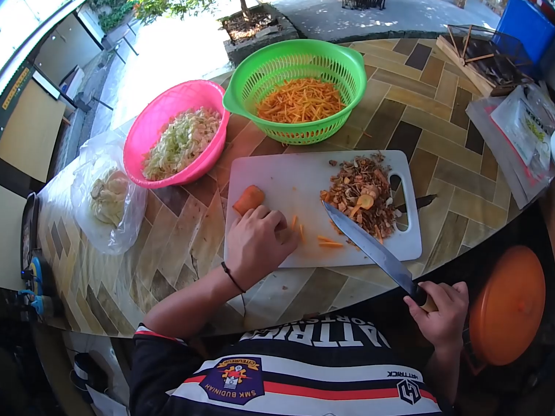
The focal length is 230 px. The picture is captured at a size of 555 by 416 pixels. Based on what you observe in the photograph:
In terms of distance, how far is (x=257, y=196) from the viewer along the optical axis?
1.234 ft

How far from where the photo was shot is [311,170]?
38.9 cm

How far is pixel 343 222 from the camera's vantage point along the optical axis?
0.801 ft

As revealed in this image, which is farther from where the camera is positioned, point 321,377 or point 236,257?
point 236,257

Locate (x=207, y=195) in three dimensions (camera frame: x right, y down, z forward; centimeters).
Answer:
(-13.6, -2.3, 42.0)

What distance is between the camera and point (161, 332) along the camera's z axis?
0.851 ft

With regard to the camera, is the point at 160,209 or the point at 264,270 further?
the point at 160,209

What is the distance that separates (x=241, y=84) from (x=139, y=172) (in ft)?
0.882

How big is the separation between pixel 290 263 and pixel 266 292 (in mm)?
62

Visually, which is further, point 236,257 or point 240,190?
point 240,190

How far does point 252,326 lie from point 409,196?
0.345 m

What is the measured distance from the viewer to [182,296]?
283 millimetres

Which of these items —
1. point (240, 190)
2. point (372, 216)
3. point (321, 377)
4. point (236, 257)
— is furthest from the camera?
point (240, 190)

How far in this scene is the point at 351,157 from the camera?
0.384 meters

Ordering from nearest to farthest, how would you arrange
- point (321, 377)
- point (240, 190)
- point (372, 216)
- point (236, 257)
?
point (321, 377), point (236, 257), point (372, 216), point (240, 190)

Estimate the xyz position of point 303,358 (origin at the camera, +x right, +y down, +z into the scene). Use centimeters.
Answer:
(2.6, 16.8, 20.9)

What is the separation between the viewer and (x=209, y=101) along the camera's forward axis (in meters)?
0.444

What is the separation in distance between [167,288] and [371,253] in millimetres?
361

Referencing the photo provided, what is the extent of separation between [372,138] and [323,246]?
0.748ft

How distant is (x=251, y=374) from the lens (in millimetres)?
179

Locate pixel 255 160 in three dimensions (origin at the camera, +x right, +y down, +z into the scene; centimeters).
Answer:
(-4.1, -8.7, 40.8)

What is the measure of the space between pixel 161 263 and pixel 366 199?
1.292ft

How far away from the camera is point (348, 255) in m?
0.343
